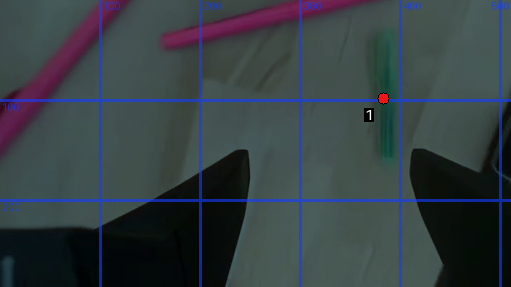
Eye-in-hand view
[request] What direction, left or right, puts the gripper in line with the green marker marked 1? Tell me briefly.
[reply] Right, I think.
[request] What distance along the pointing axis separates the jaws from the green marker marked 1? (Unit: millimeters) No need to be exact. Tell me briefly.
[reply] 96 mm in the pointing direction.
